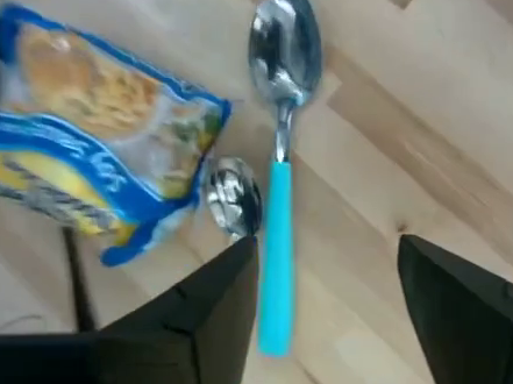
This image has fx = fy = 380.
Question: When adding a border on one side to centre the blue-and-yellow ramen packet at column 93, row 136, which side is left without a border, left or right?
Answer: right

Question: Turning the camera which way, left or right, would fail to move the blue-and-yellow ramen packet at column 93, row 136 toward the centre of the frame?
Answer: right

